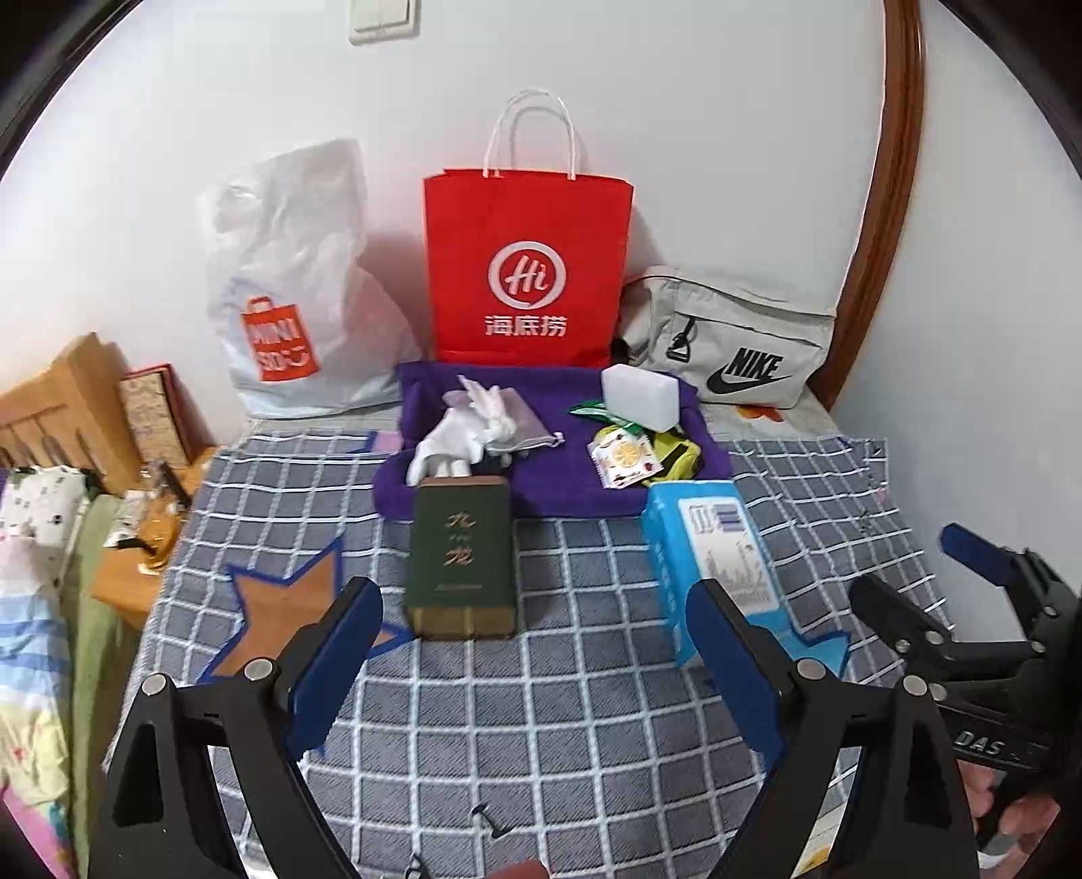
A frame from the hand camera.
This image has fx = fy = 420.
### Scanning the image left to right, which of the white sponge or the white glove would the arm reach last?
the white sponge

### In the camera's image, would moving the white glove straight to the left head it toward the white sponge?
no

